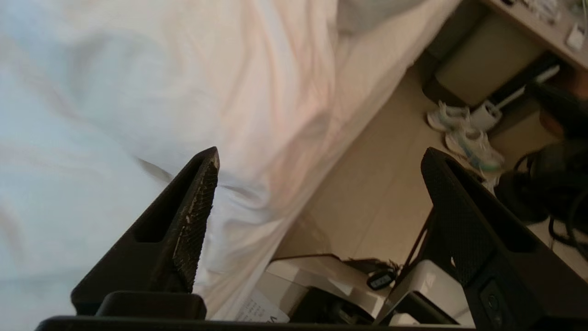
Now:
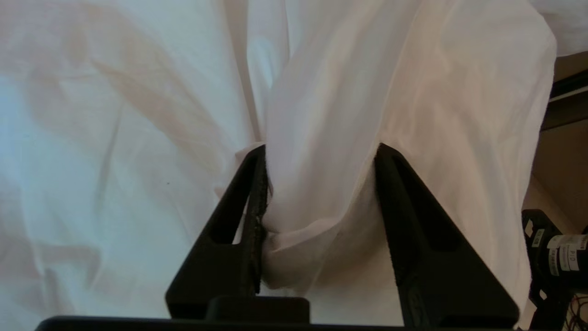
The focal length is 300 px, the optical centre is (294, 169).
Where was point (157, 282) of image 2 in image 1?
[25, 149]
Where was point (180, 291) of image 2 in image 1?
on the gripper
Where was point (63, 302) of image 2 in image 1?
out of view
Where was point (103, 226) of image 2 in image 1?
out of view
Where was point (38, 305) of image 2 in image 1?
out of view
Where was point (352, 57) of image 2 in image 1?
out of view
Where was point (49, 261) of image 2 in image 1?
out of view
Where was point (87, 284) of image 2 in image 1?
out of view
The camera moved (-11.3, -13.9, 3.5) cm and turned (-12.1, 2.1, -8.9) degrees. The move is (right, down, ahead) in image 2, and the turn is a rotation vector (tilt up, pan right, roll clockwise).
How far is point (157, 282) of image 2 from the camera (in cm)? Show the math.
In image 1: (25, 149)
Lens distortion: small
Without the rotation = (25, 149) rotated by (12.1, -2.1, 8.9) degrees = (1, 35)
Shift in y = 35 - 282 = -247 px
Pixels from centre = 35 - 169 = -134 px
Depth = (focal length * move down - pixels from centre * move ahead) / shift = (300 * (-13.9) - (-134) * 3.5) / (-247) = (-4170 - (-469)) / (-247) = -3701 / (-247) = 15.0 cm
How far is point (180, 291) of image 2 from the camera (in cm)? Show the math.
In image 1: it moves with the camera, so can't triangulate
Depth by eye: about 7.5 cm
